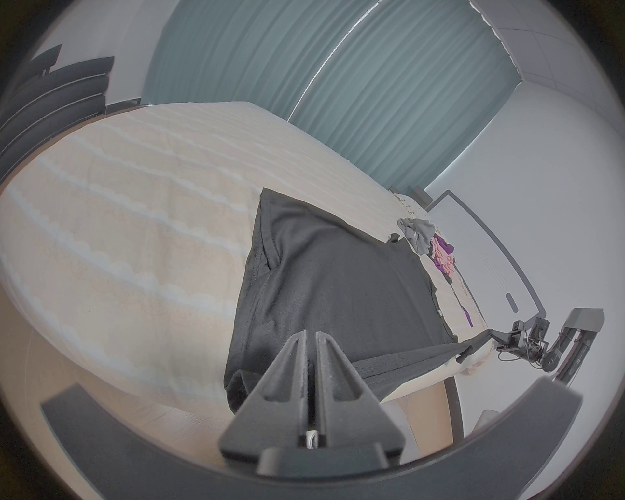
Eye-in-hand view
<question>which is nearer, point x=196, y=195 or point x=407, y=139
Reply in plain English.</question>
<answer>It's point x=196, y=195.</answer>
<question>Estimate how far from the lens point x=267, y=145 is. (in m) Reply in plain English.</question>
<answer>Roughly 0.48 m from the viewpoint.</answer>
<question>Is point x=460, y=205 further away from the camera than point x=216, y=242?</question>
<answer>Yes</answer>
<question>From this vantage point, how far off is point x=324, y=127 in m? Reply in plain English.</question>
<answer>Maybe 1.37 m.</answer>
<question>How far from the camera would you say point x=414, y=188 is in m? Reply in plain English.</question>
<answer>Looks like 1.81 m.</answer>
